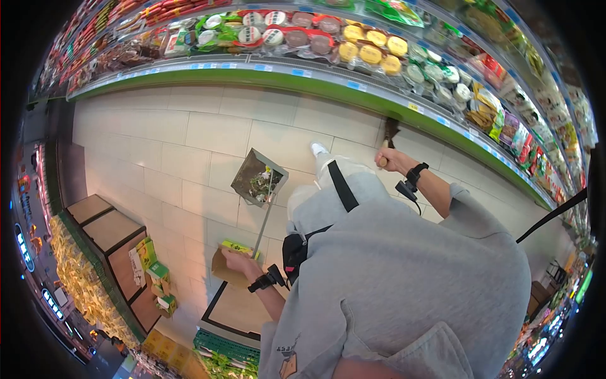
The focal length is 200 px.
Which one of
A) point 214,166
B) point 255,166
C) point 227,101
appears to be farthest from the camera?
point 214,166

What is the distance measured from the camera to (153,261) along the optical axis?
1826 mm

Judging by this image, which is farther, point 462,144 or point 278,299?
point 462,144

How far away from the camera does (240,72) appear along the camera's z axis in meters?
1.140

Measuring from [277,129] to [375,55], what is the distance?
868 millimetres

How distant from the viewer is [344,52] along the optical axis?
69.2cm

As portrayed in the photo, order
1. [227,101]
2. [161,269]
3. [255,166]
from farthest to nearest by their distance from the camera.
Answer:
[161,269] → [227,101] → [255,166]

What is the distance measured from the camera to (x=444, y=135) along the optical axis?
1.081m

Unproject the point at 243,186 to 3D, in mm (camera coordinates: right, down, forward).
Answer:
(-375, -34, 1092)

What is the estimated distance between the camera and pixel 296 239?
49.8 cm

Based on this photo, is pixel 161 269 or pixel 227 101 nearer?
pixel 227 101

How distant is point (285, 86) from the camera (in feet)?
3.763

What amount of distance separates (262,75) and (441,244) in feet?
4.415

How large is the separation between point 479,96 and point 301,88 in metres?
1.097

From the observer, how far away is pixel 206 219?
5.287 ft

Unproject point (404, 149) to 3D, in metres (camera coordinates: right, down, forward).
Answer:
(0.728, -0.318, 1.307)

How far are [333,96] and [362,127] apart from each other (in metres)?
0.303

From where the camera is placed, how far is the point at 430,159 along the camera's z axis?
1297mm

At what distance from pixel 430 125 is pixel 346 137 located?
0.622 metres

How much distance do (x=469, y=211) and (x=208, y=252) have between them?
2070 millimetres

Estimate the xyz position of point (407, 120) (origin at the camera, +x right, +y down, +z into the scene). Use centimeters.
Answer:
(69.9, -49.3, 116.4)

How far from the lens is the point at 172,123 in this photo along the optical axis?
1.431 metres

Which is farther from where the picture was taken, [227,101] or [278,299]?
[227,101]
